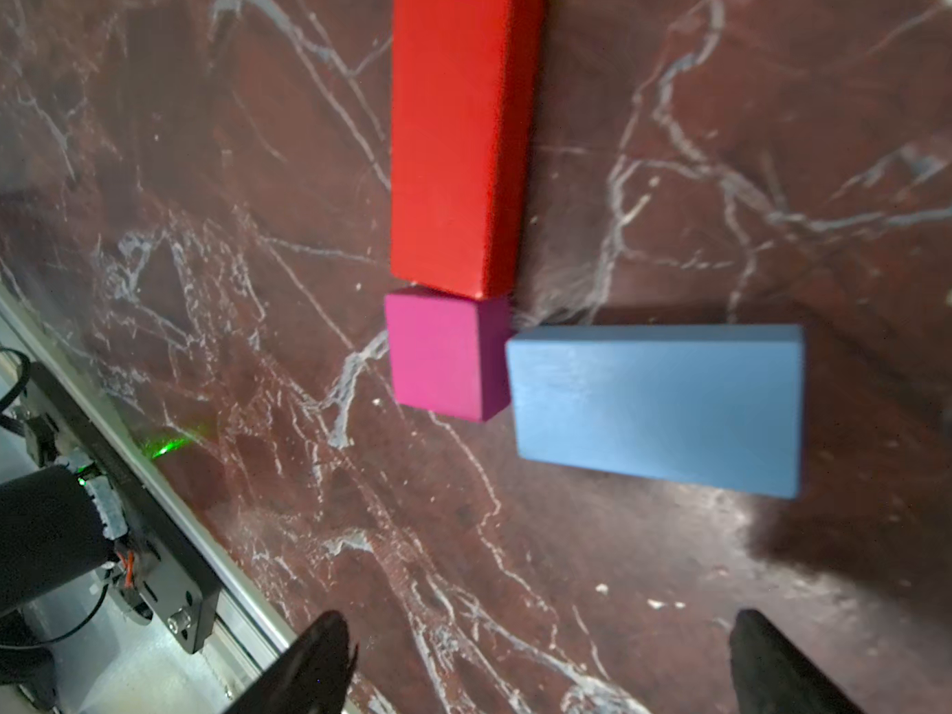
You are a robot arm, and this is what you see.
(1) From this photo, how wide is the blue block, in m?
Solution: 0.030 m.
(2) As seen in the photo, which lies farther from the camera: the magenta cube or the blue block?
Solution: The magenta cube.
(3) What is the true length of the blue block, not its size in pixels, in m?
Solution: 0.060 m.
